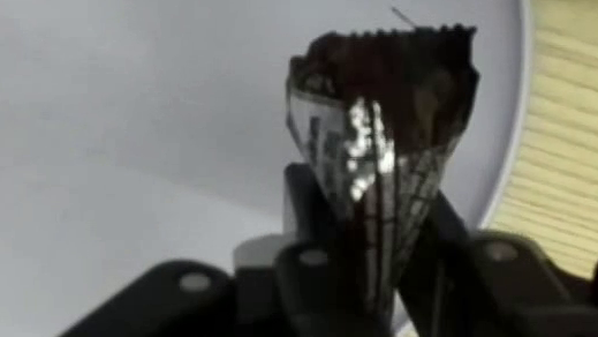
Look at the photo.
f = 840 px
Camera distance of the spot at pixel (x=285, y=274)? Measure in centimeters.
12.3 cm
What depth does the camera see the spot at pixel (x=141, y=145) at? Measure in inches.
9.6 in
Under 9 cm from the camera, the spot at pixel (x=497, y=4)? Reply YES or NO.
NO
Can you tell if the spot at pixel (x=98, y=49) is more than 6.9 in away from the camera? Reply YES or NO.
YES
